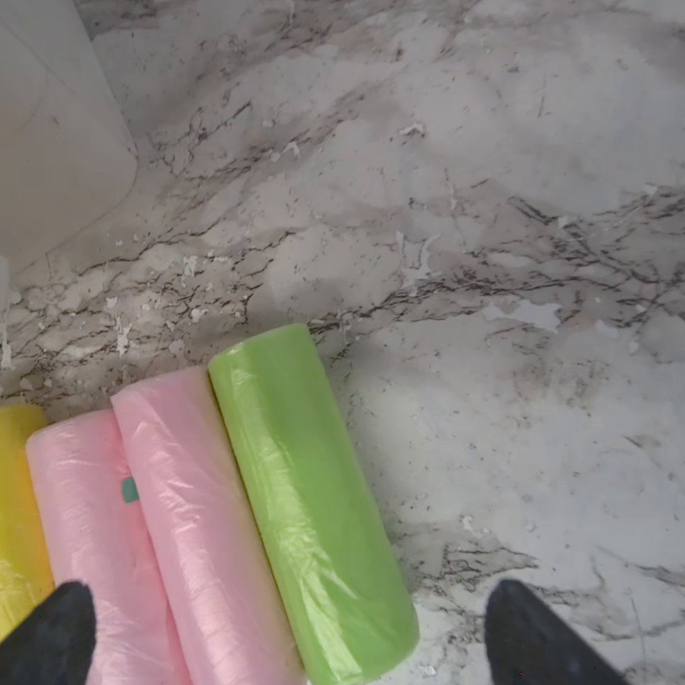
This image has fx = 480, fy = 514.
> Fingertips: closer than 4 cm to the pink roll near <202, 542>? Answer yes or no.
no
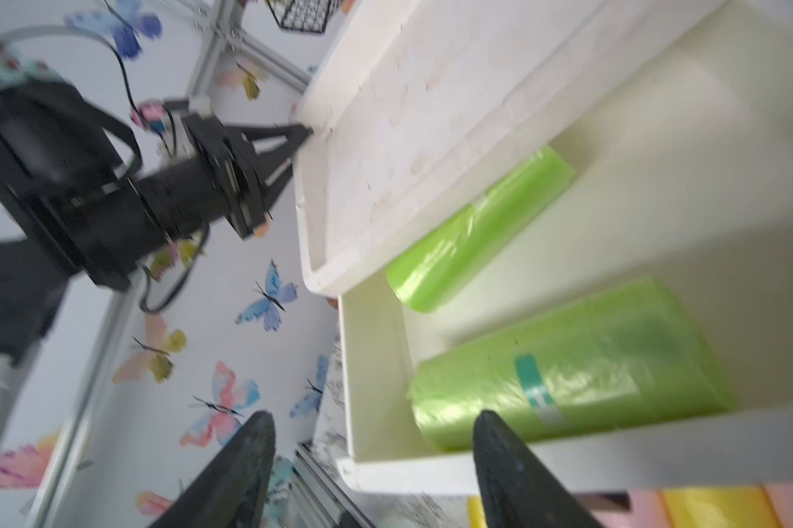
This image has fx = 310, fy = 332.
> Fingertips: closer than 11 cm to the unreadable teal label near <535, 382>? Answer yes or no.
yes
